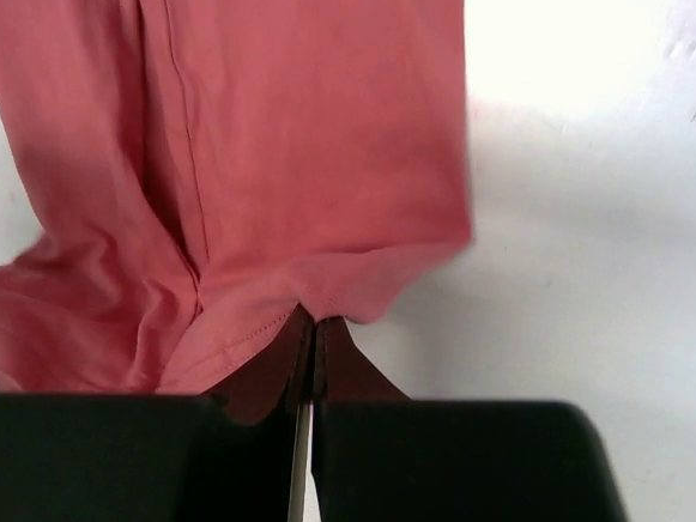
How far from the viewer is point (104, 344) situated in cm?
22.2

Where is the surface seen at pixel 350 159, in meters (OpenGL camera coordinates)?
(0.001, 0.044, -0.206)

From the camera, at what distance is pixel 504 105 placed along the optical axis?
0.185m

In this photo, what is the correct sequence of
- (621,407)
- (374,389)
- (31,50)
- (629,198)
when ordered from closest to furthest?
(374,389), (629,198), (621,407), (31,50)

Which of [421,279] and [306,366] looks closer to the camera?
[306,366]

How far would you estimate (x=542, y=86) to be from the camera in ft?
0.590

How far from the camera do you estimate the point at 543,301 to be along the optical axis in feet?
0.672

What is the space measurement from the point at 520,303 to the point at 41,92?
0.259m

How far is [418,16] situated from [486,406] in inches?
7.17

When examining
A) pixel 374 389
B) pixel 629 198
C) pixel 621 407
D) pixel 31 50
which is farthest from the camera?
pixel 31 50

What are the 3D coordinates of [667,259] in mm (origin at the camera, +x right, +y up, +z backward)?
(126, 1, -186)

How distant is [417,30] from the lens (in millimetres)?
183

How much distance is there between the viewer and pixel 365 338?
0.234 m

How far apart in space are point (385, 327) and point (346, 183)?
0.072 m

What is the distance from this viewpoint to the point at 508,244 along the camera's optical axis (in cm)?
20.1

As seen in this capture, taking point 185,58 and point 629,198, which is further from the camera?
point 185,58

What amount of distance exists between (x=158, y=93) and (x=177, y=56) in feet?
0.073

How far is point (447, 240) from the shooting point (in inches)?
8.03

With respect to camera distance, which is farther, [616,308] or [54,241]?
[54,241]

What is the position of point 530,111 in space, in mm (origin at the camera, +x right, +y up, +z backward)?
(71, 58, -184)

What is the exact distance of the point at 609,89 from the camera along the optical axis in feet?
0.571

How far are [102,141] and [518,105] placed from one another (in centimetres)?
19.5

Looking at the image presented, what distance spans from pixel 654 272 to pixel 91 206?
265 millimetres
